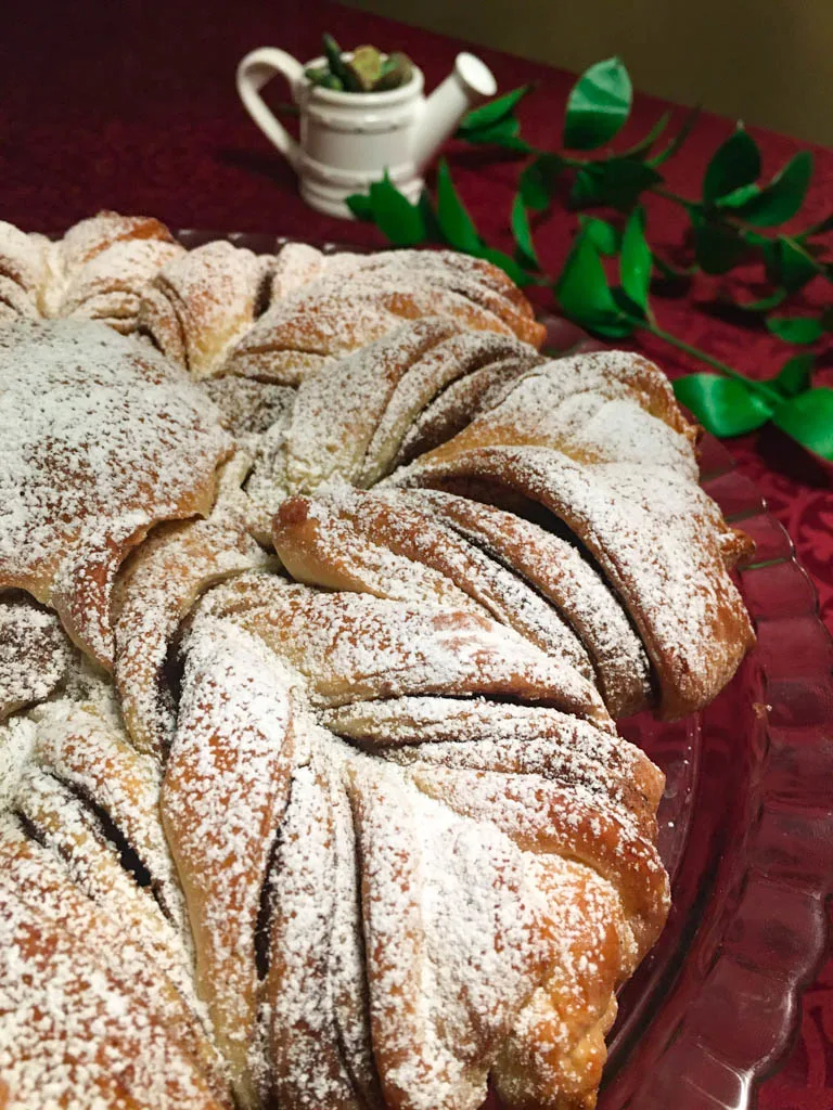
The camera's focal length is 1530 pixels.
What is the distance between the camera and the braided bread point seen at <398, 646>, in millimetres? 355
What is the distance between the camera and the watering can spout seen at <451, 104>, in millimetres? 594
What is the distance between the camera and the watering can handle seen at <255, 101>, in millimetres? 623
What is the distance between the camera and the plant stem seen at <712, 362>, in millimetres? 540
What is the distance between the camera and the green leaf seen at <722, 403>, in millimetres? 521
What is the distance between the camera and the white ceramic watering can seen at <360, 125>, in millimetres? 588
